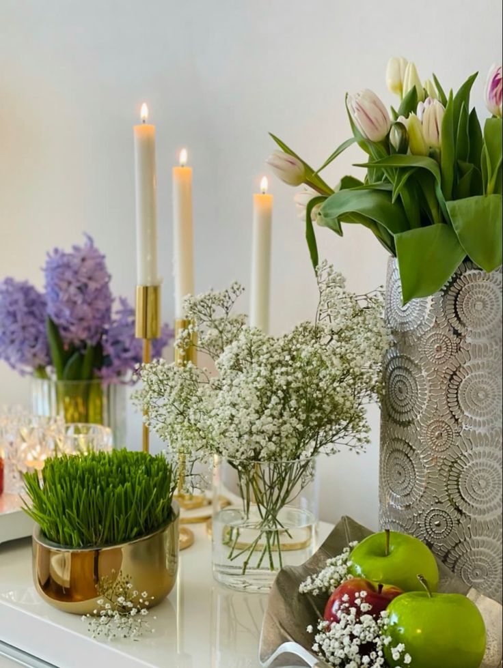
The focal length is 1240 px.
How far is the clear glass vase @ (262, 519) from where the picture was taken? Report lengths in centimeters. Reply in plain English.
Depth: 112.3 cm.
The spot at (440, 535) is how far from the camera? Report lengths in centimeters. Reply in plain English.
Its depth is about 103.6 cm.
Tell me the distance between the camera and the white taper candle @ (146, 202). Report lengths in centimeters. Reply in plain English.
Estimated at 128.4 cm.
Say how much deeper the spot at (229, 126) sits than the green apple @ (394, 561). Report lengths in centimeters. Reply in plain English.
Around 49.9 cm, I think.
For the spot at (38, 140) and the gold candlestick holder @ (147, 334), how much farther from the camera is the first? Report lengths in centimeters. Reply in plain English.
44.8 cm behind.
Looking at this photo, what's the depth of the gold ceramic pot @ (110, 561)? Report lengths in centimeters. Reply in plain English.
Close to 105.2 cm.
